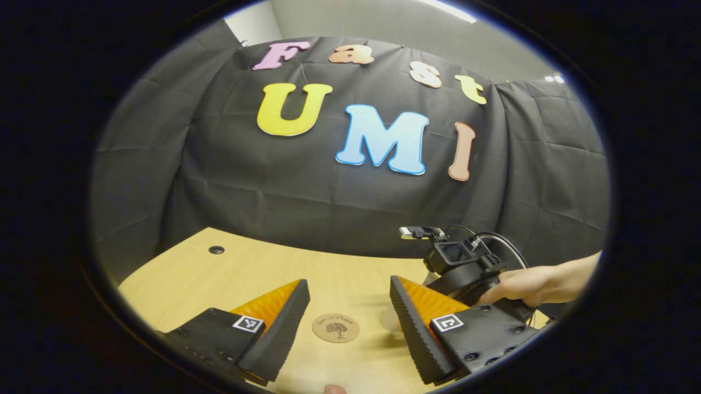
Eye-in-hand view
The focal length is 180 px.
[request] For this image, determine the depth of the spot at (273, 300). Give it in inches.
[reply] around 3.7 in
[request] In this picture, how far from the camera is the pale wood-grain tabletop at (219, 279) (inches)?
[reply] around 12.9 in
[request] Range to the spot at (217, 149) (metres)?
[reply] around 0.646 m
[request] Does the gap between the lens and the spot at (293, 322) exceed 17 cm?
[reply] nope
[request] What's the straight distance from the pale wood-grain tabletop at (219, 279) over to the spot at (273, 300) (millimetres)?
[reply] around 409 mm
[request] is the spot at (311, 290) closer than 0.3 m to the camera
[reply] nope
